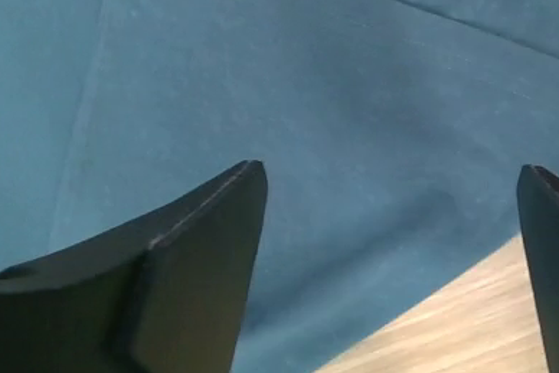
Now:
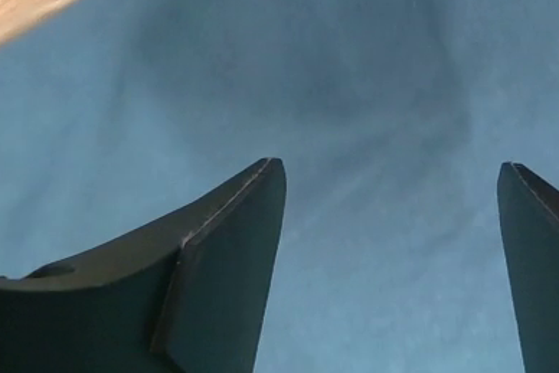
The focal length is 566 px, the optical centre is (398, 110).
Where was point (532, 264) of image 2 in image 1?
on the gripper
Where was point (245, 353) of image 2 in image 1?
on the gripper
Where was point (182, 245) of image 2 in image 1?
on the gripper
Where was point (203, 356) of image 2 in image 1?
on the gripper
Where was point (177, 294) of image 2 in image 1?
on the gripper
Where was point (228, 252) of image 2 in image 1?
on the gripper
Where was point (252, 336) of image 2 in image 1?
on the gripper
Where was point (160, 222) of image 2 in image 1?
on the gripper
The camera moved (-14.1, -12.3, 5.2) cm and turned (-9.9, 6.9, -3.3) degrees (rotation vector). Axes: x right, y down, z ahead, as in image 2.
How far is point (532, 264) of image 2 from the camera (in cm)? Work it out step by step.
In image 1: it moves with the camera, so can't triangulate
Depth ≈ 11.3 cm
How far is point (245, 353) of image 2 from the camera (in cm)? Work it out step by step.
In image 1: it moves with the camera, so can't triangulate
Depth ≈ 11.5 cm
